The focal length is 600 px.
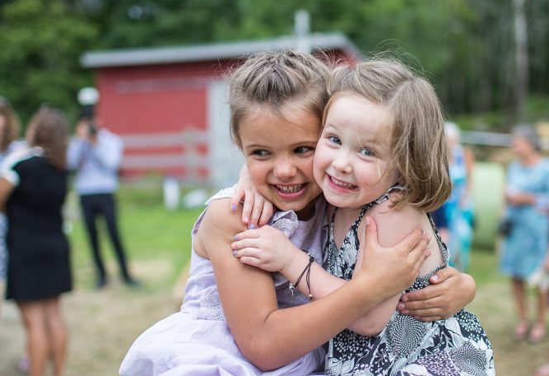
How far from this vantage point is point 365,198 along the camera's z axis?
63.5 inches

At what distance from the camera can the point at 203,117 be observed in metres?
15.6

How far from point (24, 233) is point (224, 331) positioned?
2.59 meters

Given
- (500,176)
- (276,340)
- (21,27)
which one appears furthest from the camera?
(500,176)

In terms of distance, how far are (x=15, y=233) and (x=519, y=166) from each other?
13.3 ft

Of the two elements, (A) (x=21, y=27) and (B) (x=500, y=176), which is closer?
(A) (x=21, y=27)

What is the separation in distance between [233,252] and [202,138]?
42.9 feet

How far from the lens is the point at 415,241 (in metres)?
1.60

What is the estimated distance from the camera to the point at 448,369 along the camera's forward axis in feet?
5.38

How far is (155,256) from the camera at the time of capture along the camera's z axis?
8210 millimetres

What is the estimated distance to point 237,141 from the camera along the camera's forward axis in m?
1.79

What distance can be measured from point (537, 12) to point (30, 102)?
18517mm

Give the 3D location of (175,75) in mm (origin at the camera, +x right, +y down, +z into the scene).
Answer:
(-2550, -2925, 15838)

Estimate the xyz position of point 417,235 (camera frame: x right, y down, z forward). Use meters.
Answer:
(0.39, 0.13, 1.61)

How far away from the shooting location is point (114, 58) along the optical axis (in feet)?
51.9

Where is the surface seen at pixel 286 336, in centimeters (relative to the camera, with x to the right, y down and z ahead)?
(3, 39, 155)

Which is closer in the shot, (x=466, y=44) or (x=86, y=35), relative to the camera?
(x=86, y=35)

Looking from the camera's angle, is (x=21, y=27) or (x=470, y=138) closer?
(x=21, y=27)

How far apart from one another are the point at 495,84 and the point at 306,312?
2980cm

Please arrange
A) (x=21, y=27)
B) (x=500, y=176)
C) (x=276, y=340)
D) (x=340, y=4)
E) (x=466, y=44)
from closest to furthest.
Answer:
1. (x=276, y=340)
2. (x=21, y=27)
3. (x=500, y=176)
4. (x=340, y=4)
5. (x=466, y=44)

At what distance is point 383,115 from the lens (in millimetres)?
1559

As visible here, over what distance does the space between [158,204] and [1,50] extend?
720 centimetres

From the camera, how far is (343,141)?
1.58 metres
